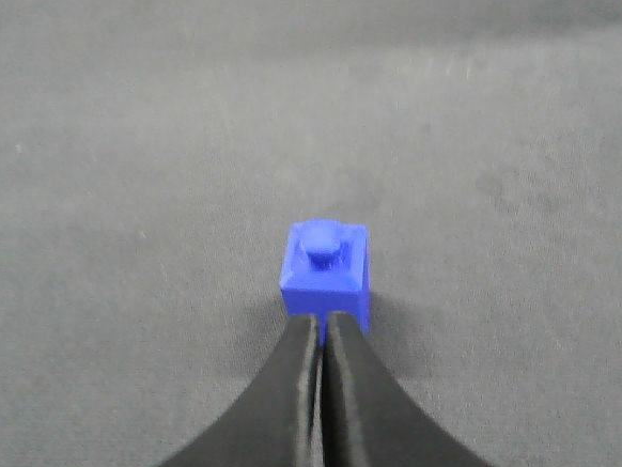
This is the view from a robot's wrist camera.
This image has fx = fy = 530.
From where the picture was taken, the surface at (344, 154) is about 45.4 centimeters away.
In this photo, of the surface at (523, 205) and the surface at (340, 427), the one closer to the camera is the surface at (340, 427).
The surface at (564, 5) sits 56.6 centimeters from the camera.
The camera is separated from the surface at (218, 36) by 59.8 centimeters.
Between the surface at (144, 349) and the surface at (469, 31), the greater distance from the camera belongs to the surface at (469, 31).
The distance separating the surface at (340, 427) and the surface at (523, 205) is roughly 35.7 centimeters.
